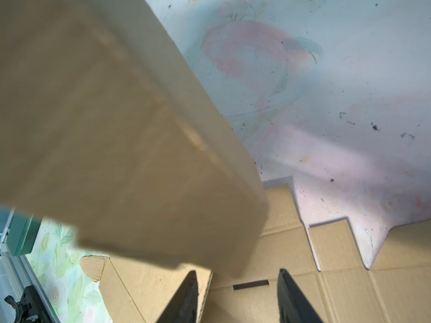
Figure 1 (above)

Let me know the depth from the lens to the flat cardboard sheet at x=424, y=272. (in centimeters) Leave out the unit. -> 14.6
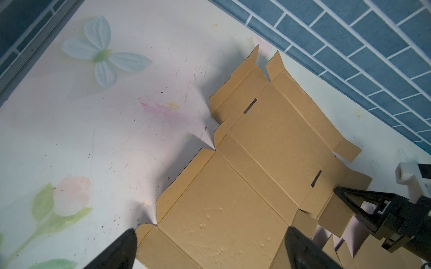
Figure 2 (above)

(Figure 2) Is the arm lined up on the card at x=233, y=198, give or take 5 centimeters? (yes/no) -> no
